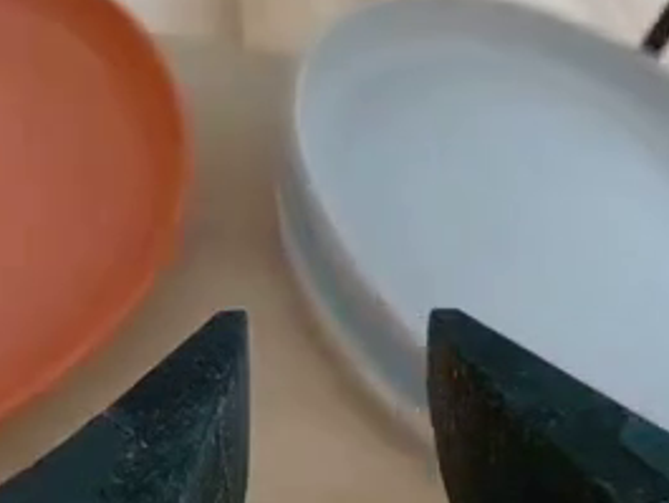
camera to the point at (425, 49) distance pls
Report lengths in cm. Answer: ~29.6 centimeters
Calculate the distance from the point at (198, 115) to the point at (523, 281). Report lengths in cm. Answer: ~11.9 centimeters
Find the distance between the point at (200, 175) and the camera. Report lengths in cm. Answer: ~25.7 centimeters
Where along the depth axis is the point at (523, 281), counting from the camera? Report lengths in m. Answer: ~0.256 meters
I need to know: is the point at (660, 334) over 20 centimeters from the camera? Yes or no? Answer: Yes
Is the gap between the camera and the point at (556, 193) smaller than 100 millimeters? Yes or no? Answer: No
